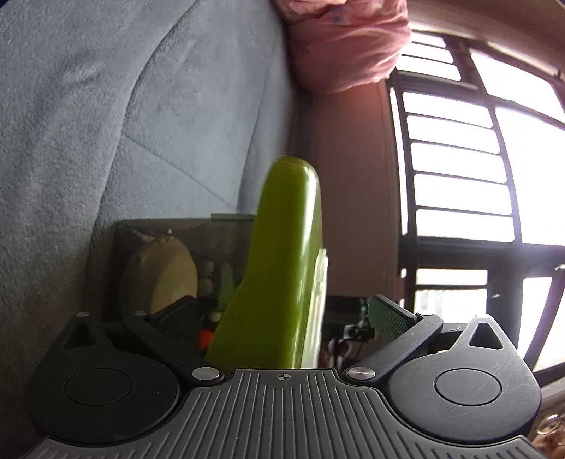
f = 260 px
Q1. Give the pixel coordinates of a sofa.
A1. (106, 106)

Q2. Say the depth of the surface at (273, 307). Answer in millimetres. A rough figure will do. Don't use digits.
A2. Eighty millimetres.

Q3. the surface at (500, 180) or the surface at (83, 304) nearer to camera
A3. The surface at (83, 304).

